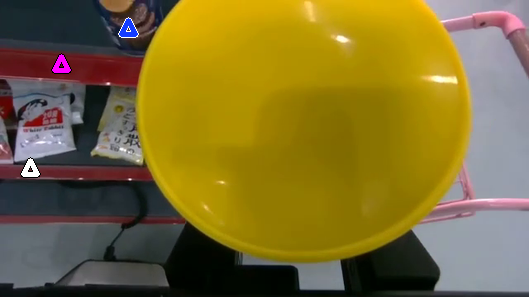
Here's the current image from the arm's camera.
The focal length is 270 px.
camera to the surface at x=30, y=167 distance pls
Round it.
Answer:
68 centimeters.
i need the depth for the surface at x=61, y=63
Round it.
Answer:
33 centimeters.
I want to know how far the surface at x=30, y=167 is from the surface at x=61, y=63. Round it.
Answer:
52 centimeters.
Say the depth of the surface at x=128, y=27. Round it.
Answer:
29 centimeters.
